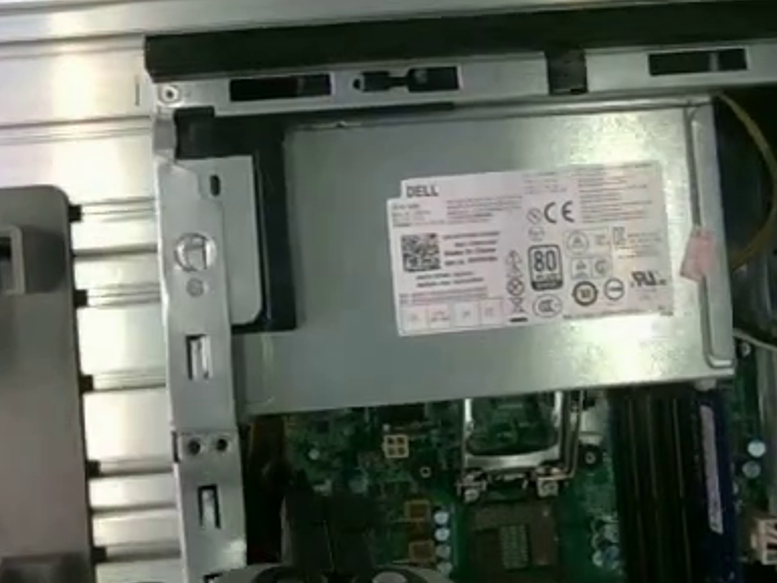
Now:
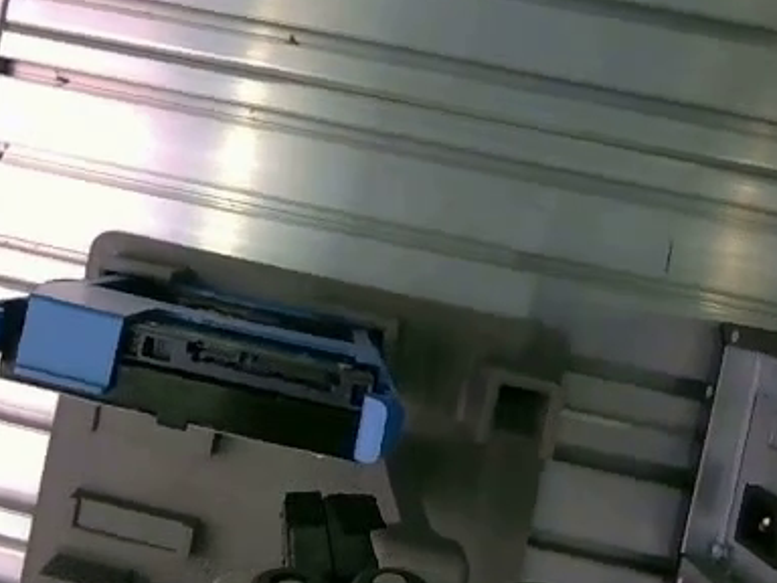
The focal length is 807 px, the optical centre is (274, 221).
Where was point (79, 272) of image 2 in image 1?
out of view
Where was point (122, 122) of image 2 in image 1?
out of view
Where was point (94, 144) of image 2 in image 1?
out of view
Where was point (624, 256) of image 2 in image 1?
[104, 105]
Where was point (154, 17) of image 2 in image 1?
out of view
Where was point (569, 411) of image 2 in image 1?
[92, 261]
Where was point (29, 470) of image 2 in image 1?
out of view
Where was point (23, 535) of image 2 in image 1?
out of view
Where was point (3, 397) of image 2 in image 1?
out of view
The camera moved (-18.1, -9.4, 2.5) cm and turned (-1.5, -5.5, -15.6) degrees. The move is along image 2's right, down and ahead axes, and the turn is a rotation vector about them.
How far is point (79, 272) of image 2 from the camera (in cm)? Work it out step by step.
Same point in image 1: out of view, so can't triangulate
Depth ≈ 37.8 cm
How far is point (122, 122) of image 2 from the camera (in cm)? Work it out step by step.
Same point in image 1: out of view, so can't triangulate
Depth ≈ 37.8 cm
